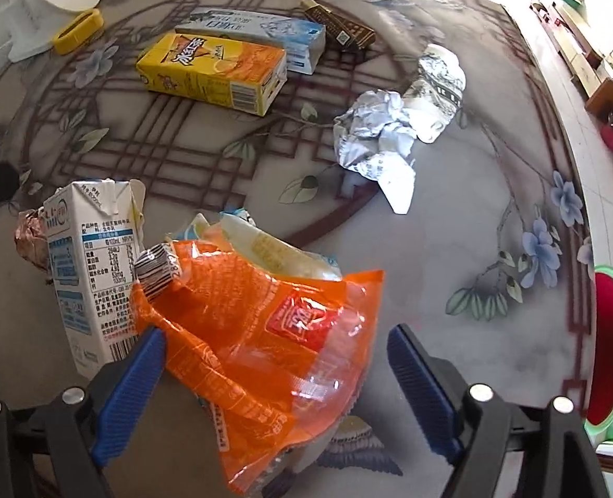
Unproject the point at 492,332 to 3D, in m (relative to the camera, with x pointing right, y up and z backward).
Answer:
(0.142, -0.063, -0.208)

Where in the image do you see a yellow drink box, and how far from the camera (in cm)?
(212, 72), 22.6 cm

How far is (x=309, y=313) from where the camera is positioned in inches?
5.32

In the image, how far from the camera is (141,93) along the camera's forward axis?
263 mm

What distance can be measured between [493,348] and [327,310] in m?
0.16

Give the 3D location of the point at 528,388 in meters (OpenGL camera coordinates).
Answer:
(0.180, -0.111, -0.194)

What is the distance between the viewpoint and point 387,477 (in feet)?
0.56

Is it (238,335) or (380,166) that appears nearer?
(238,335)

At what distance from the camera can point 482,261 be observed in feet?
0.74

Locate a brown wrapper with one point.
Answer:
(338, 28)

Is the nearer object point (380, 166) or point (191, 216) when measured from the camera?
point (380, 166)

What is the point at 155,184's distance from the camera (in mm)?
229

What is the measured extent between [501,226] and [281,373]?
0.722 ft

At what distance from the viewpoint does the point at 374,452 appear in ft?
0.58

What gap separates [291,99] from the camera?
0.872 feet

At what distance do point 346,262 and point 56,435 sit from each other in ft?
0.64

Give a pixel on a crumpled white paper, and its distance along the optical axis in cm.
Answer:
(390, 135), 20.2 cm

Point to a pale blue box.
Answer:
(259, 33)

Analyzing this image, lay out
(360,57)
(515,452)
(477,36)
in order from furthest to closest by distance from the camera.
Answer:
(477,36) > (360,57) > (515,452)

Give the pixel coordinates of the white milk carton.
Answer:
(93, 275)

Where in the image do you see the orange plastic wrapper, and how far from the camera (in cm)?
(275, 333), 13.1 cm

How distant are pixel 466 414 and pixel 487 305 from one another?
17.1 cm

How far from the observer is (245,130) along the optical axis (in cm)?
25.1
